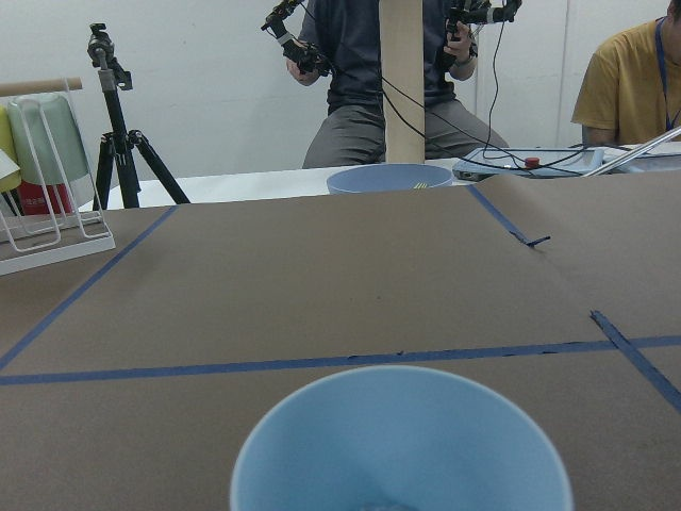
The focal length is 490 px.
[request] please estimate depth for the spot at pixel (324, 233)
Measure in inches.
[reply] 21.1 inches
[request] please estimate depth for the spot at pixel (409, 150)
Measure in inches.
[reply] 48.3 inches
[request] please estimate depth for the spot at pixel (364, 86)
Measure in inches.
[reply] 61.3 inches
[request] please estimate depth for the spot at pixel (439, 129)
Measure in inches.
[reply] 58.7 inches
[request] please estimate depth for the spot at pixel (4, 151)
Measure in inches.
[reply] 19.6 inches
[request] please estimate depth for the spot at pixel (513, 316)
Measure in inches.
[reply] 13.6 inches
